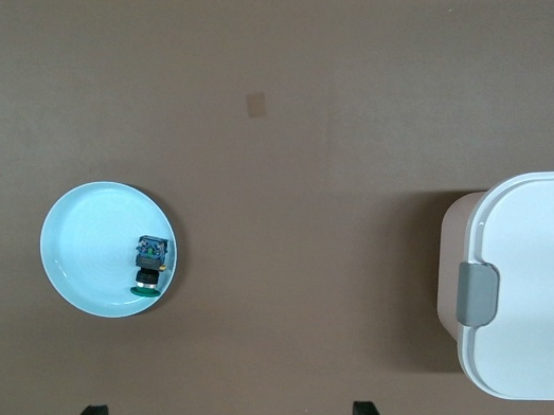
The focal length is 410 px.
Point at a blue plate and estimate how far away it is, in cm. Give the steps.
Location: (77, 251)
Opposite edges: (58, 199), (158, 299)
Size in the image = √((158 − 58)² + (299 − 199)²) = 141 px
Real size ≈ 18.6 cm
Distance from the camera = focal length × real size / size in the image = 410 × 18.6 / 141 = 54.1 cm
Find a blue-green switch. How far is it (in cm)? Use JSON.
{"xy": [150, 266], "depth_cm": 53.8}
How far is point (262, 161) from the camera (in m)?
0.539
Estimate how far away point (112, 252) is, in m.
0.564
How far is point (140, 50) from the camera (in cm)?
51.8
